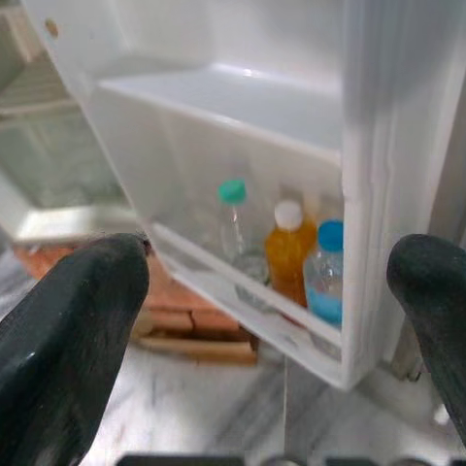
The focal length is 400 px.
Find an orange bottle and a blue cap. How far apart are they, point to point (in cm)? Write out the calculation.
Orange bottle: pixel (285, 257), depth: about 44.5 cm
Blue cap: pixel (330, 236), depth: about 36.8 cm
Offset across the image: about 4.2 cm
Depth offset = 44.5 - 36.8 = 7.7 cm
Straight-line distance = sqrt(offset across the image^2 + depth offset^2) = sqrt(4.2^2 + 7.7^2) = 8.8 cm
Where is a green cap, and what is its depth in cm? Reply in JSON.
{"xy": [232, 191], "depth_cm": 43.5}
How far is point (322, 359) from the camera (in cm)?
47.1
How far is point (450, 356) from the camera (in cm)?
7.9
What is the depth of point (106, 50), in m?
0.411
